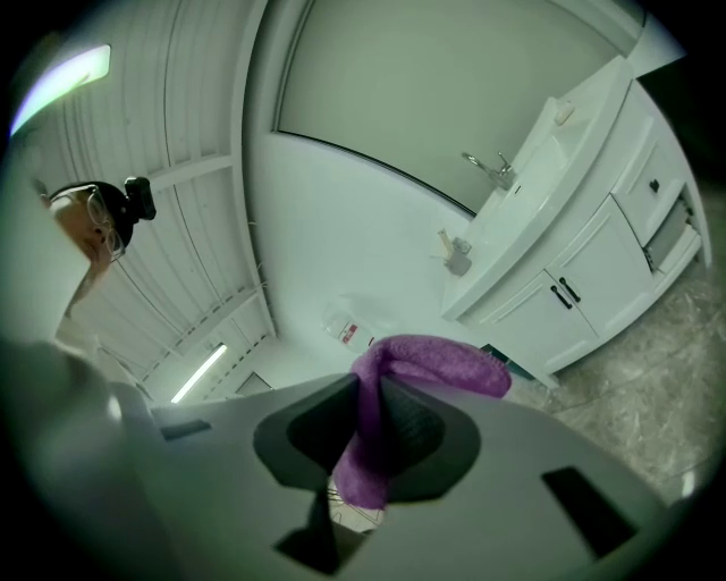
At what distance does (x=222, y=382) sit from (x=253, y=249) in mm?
3157

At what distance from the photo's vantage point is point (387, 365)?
4.10 inches

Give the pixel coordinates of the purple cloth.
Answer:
(437,361)

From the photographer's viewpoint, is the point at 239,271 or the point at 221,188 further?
the point at 239,271

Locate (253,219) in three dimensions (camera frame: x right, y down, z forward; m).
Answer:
(-1.329, -0.807, 1.717)

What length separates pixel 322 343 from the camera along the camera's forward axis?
272.5 cm

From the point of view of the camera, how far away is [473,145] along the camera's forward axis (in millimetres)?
646

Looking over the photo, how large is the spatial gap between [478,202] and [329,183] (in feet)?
3.092

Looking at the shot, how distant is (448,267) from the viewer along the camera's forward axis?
2.230 ft

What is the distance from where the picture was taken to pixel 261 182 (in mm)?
1320

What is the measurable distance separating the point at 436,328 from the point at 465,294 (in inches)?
37.63

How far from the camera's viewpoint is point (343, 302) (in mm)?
1753

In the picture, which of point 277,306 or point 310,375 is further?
point 310,375

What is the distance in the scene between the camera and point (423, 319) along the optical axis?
53.68 inches

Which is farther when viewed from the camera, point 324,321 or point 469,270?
point 324,321

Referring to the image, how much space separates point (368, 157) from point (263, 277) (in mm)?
2279

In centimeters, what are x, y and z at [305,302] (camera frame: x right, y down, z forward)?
(-80.3, 18.5, 216.8)

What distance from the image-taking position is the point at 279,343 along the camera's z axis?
142.56 inches
